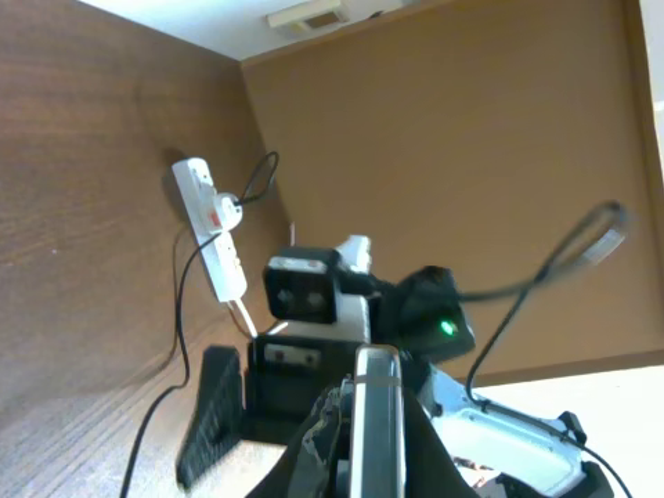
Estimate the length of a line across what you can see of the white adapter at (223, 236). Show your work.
Actual size ≈ 20.6 cm
Opposite edges: (196, 158), (243, 294)
Size in the image = √((243 - 196)² + (294 - 158)²) = 144 px
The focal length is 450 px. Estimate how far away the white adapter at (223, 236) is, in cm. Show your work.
Depth = focal length · actual size / size in the image = 450 · 20.6 / 144 = 64.4 cm
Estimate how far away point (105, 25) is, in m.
0.530
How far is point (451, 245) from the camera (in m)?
0.994
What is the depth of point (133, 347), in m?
0.457
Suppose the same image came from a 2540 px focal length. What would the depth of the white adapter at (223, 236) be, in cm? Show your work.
Depth = focal length · actual size / size in the image = 2540 · 20.6 / 144 = 363.4 cm
